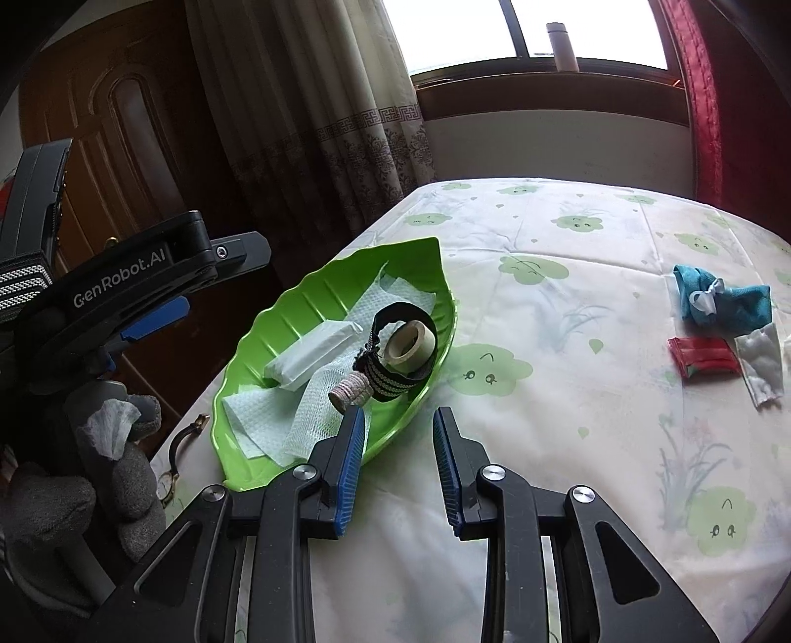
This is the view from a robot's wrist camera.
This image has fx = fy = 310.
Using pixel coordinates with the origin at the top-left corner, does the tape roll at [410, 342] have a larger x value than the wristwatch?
Yes
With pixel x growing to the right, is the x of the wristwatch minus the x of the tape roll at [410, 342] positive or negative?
Negative
